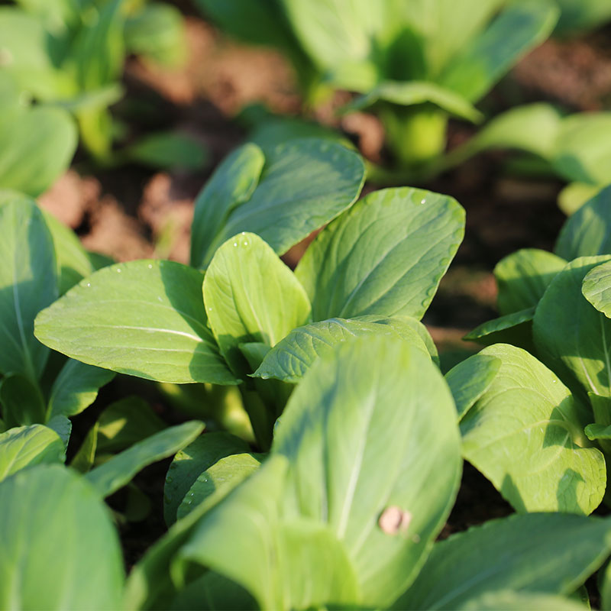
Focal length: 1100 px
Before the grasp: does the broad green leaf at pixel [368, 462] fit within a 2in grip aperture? No.
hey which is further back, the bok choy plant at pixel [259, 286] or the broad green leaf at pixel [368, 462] The bok choy plant.
